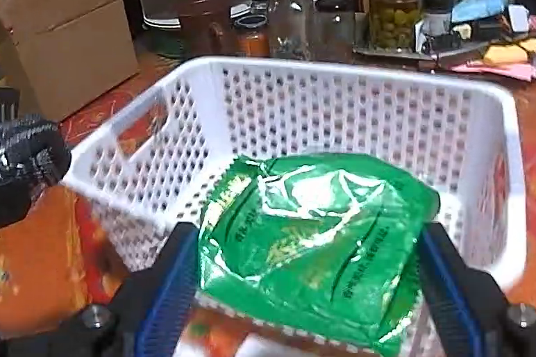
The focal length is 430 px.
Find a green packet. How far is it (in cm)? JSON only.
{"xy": [307, 242], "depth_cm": 11.2}
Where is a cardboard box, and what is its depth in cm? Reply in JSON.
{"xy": [60, 38], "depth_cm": 54.2}
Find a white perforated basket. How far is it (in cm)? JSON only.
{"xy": [145, 173], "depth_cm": 35.7}
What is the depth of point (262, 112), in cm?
42.5
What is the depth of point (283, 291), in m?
0.105
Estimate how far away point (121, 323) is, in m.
0.074
